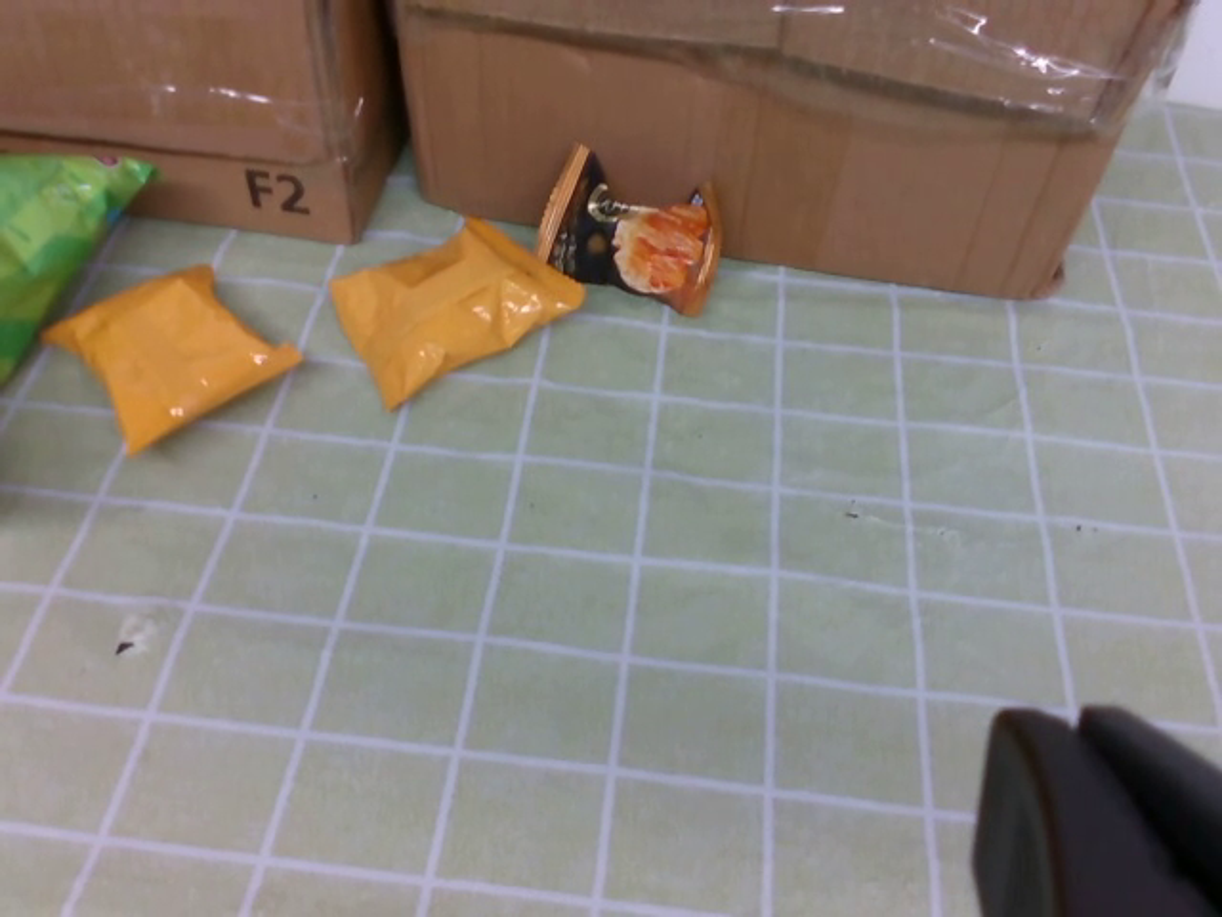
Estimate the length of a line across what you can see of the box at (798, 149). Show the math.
Physical size ~ 27.9 cm
Endpoints: (415, 149), (1112, 149)
Apparent size = 1112 - 415 = 697 px
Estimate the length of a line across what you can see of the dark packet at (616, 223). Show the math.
Physical size ~ 7.4 cm
Endpoints: (548, 201), (719, 257)
Apparent size = sqrt((719 - 548)**2 + (257 - 201)**2) = 180 px
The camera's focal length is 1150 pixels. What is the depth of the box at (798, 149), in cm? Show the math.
Depth = focal length * physical size / apparent size = 1150 * 27.9 / 697 = 46.0 cm
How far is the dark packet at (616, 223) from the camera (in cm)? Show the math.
Depth = focal length * physical size / apparent size = 1150 * 7.4 / 180 = 47.3 cm
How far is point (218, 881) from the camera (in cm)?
32.9
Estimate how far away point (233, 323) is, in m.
0.434
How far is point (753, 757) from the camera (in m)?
0.361
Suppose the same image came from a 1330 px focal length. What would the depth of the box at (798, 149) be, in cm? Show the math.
Depth = focal length * physical size / apparent size = 1330 * 27.9 / 697 = 53.2 cm
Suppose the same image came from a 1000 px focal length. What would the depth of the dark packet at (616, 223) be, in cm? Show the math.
Depth = focal length * physical size / apparent size = 1000 * 7.4 / 180 = 41.1 cm
